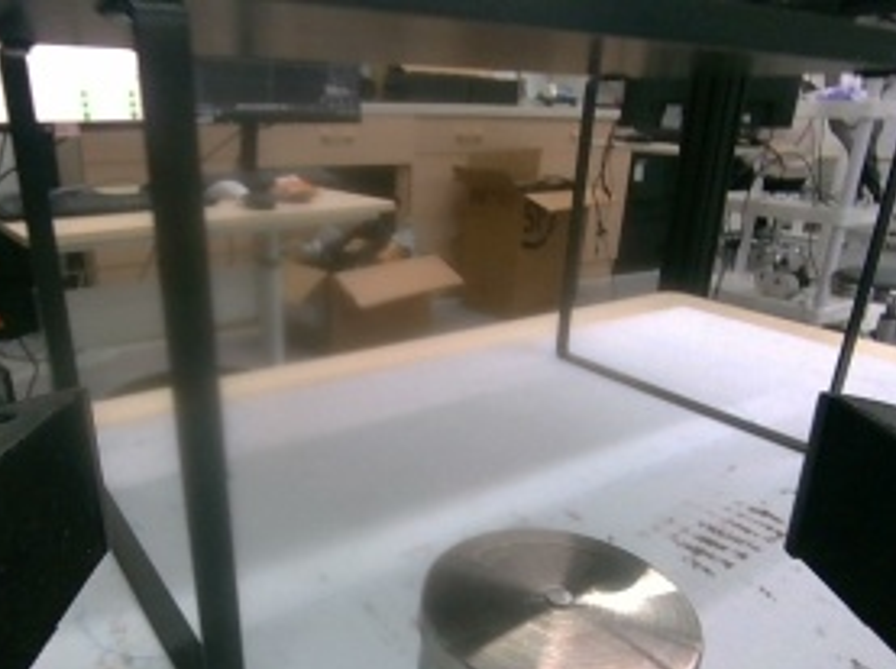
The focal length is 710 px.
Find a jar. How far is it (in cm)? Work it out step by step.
Position in the image: (557, 657)
Edge pixels: (422, 651), (703, 651)
Size in the image = 703 - 422 = 281 px
Physical size ≈ 4.7 cm
Distance from the camera = focal length · physical size / size in the image = 710 · 4.7 / 281 = 11.9 cm
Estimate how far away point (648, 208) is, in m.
3.482
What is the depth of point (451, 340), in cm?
57.9
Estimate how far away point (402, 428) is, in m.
0.424
